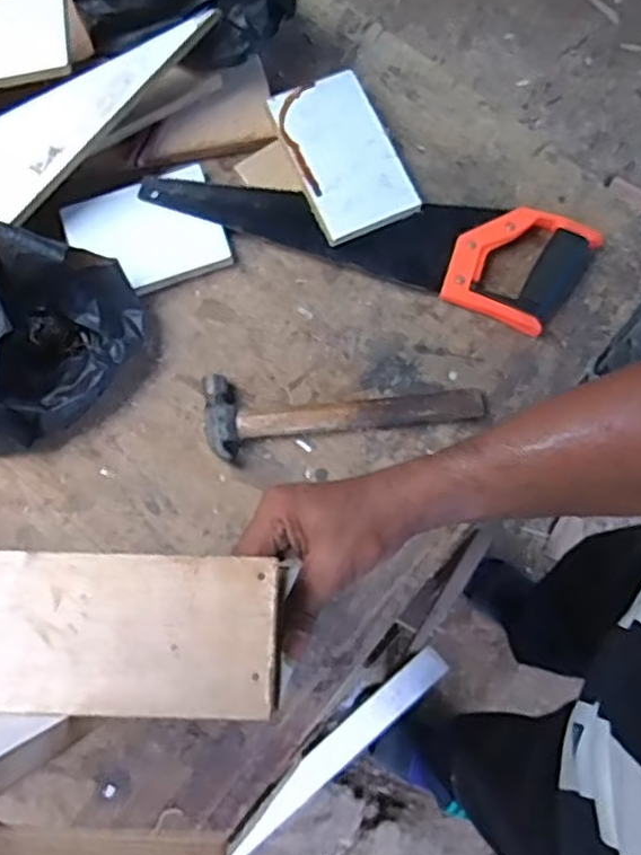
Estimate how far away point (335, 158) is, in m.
0.71
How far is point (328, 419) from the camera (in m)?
0.66
